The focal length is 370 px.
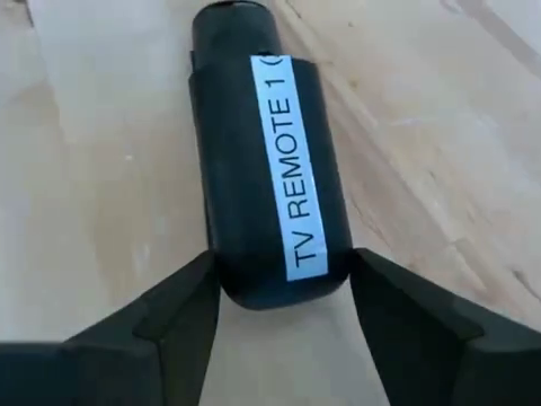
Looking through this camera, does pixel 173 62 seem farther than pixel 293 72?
Yes

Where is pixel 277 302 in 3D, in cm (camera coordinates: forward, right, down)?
(10.2, 0.2, 2.8)

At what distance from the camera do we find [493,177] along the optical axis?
0.159m

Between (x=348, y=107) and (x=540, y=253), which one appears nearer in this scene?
(x=540, y=253)

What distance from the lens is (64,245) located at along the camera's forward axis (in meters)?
0.138

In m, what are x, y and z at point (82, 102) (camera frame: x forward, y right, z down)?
(0.169, -0.089, -0.048)

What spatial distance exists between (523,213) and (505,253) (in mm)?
21

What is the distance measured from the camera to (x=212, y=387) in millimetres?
118

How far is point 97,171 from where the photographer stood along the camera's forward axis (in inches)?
6.02

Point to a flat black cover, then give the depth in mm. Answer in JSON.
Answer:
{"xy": [269, 159], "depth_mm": 100}

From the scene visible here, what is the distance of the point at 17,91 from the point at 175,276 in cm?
15.2

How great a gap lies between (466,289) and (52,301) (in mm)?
150

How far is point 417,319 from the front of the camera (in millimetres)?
72

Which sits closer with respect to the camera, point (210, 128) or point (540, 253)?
point (210, 128)

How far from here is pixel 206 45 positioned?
0.158 metres

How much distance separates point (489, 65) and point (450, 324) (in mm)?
174

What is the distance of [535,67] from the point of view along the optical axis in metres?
0.190

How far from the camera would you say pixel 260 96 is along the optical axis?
0.102m
